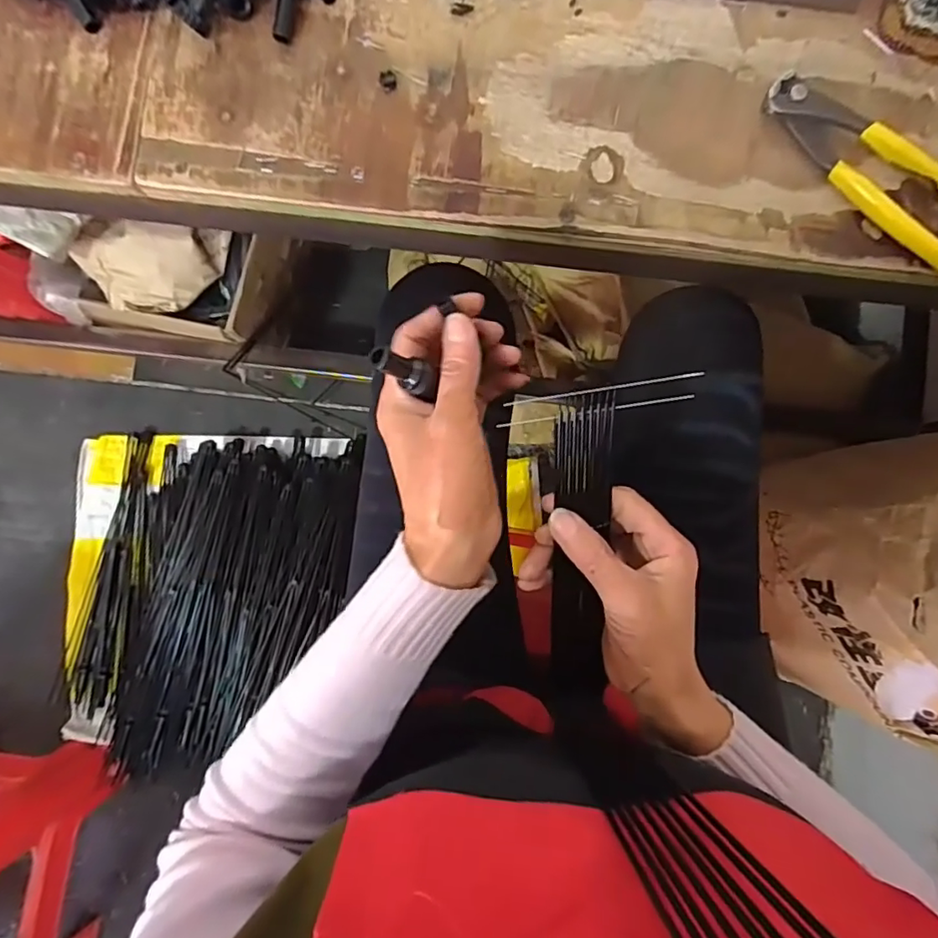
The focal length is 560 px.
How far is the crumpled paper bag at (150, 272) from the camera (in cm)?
81.4
